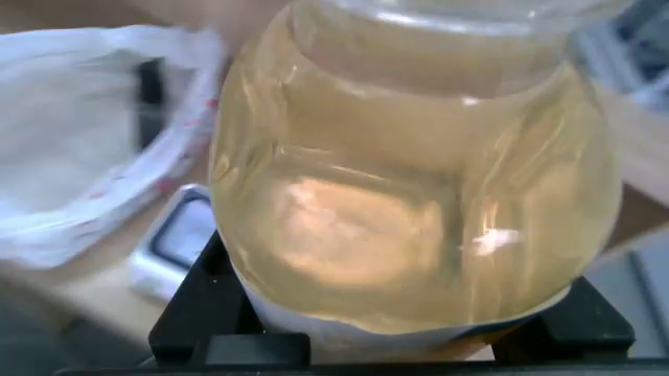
Looking through the camera, the point at (195, 193) is about 0.422 m away.
Of the point at (164, 256) and the point at (76, 36), the more distant from the viewpoint is the point at (76, 36).
The nearer to the camera, of the point at (92, 104) and the point at (108, 244), is the point at (108, 244).
From where the picture was taken, the point at (125, 306) is about 0.372 m away.
As far as I can tell, the point at (211, 41) is 0.537 m from the camera.
